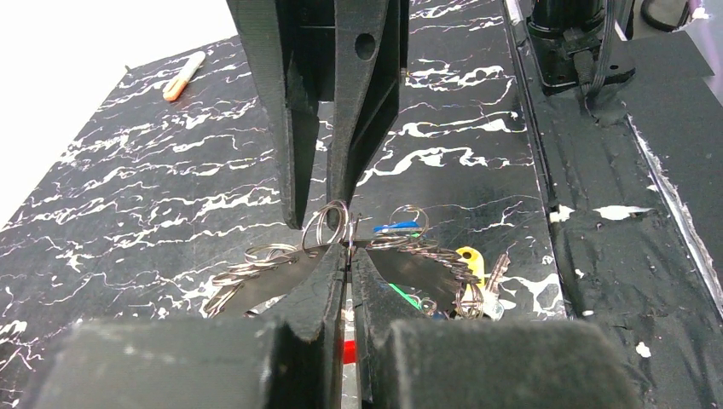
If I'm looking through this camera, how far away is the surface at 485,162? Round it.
12 in
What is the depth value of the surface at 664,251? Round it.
9 in
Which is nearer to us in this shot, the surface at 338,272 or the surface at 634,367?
the surface at 338,272
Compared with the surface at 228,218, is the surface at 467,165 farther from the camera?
no
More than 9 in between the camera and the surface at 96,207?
yes
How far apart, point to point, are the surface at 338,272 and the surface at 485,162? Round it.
9 in
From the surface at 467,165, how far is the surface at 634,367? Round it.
7 in
